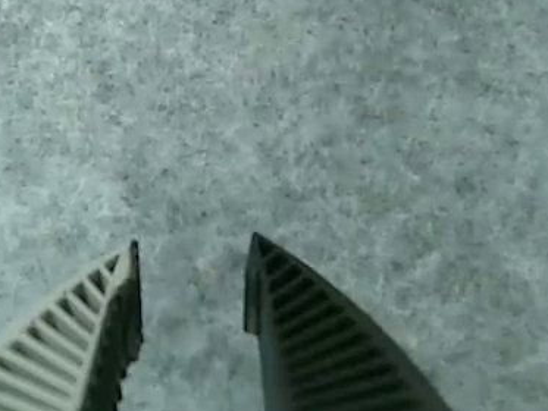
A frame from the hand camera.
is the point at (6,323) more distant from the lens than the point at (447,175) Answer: No.
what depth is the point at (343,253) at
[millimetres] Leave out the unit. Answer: 143
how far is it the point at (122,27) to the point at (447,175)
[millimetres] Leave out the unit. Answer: 76
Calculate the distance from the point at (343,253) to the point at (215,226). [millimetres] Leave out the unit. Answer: 28
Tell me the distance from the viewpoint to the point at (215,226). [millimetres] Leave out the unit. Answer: 136
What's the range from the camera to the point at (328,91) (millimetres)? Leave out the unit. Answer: 142
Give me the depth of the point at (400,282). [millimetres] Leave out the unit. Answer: 146
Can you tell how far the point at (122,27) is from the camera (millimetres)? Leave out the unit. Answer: 135
